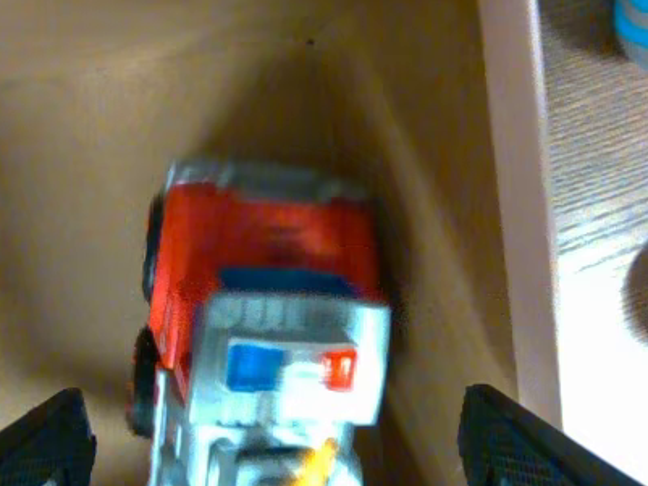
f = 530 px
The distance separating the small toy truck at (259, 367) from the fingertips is 0.5 inches.
